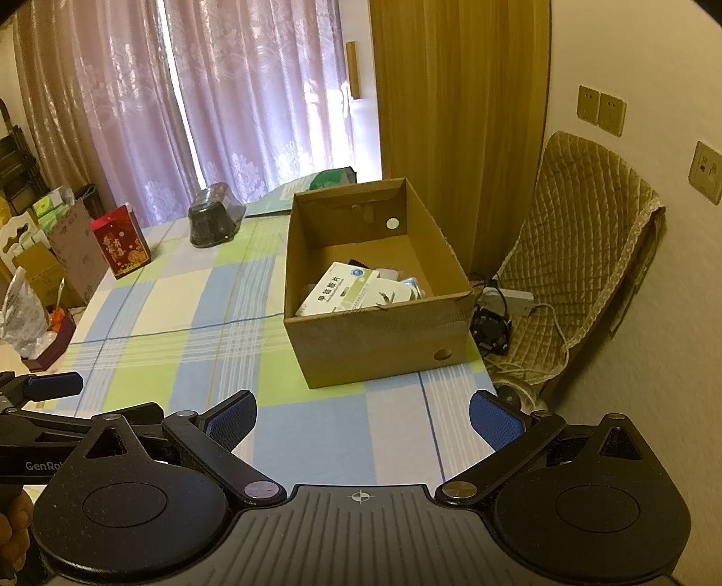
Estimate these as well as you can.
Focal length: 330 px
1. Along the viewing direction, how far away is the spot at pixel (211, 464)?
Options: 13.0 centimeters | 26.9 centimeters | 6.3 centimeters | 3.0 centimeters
6.3 centimeters
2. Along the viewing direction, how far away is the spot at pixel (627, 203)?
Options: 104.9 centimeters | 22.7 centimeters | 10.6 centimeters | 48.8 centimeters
48.8 centimeters
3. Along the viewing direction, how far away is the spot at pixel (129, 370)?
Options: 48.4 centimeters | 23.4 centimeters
48.4 centimeters
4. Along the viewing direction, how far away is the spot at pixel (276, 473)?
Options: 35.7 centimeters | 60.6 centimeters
35.7 centimeters
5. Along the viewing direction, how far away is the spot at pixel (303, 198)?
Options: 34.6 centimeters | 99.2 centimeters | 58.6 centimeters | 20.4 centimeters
58.6 centimeters
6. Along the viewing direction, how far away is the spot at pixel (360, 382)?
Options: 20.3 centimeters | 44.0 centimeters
44.0 centimeters
